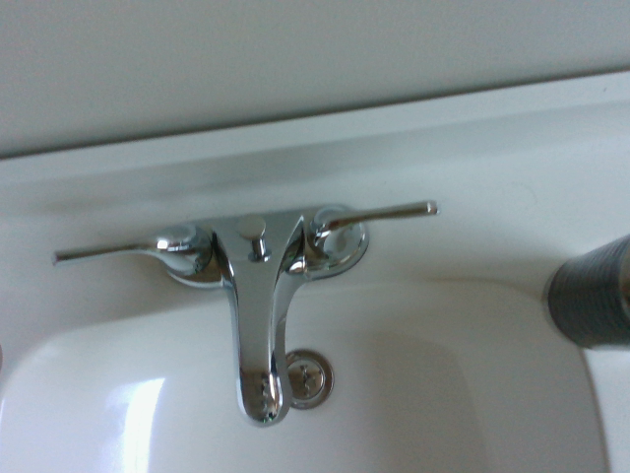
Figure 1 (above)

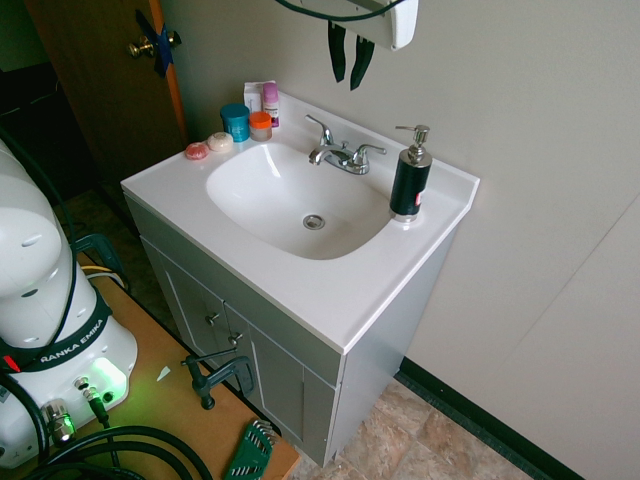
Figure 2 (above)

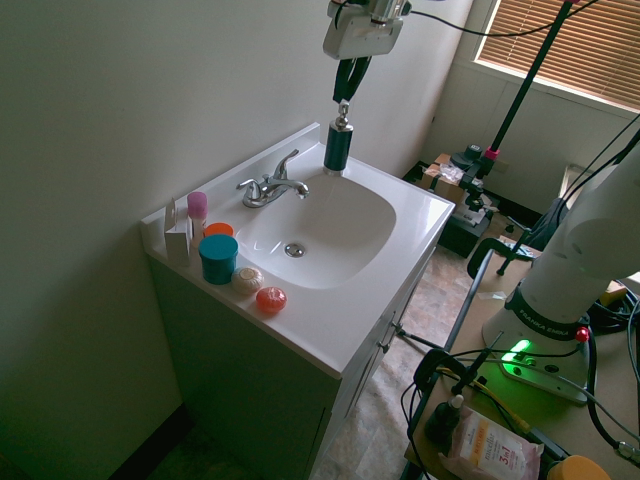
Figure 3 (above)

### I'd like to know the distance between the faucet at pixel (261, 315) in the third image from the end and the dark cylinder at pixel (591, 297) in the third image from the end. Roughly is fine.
approx. 18 cm

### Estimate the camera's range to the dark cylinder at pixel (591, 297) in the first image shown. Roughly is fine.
approx. 31 cm

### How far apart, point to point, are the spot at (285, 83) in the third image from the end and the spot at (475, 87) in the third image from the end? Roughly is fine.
approx. 12 cm

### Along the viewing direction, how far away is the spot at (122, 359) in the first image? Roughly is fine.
approx. 41 cm

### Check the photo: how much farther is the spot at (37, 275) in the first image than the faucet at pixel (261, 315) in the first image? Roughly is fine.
approx. 7 cm

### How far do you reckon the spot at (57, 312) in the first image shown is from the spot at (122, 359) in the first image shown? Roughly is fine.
approx. 6 cm

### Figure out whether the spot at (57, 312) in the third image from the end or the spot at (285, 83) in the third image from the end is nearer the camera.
the spot at (285, 83) in the third image from the end

